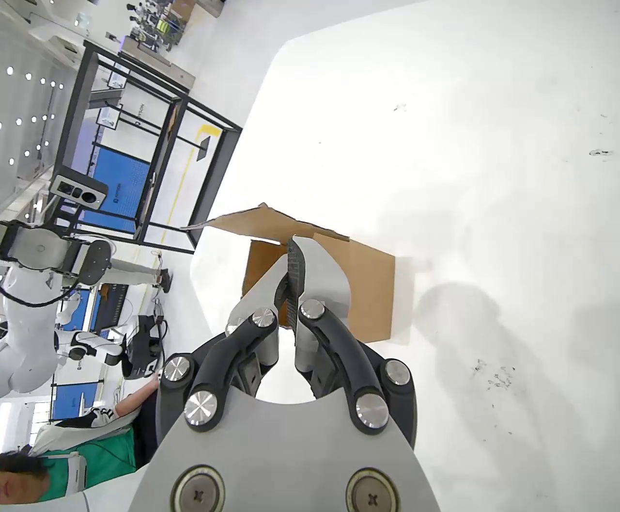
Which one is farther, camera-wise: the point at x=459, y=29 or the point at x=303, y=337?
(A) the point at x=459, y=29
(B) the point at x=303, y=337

A

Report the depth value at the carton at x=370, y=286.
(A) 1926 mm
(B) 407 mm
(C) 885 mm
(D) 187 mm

D

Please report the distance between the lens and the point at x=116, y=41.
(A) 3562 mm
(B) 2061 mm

A

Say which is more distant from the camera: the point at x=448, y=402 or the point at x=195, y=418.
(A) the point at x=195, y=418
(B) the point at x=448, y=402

B

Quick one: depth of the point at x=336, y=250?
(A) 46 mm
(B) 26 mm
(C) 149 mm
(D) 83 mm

C

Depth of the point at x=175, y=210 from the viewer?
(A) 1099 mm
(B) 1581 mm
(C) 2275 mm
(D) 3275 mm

D

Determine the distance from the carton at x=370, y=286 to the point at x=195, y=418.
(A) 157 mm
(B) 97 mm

A

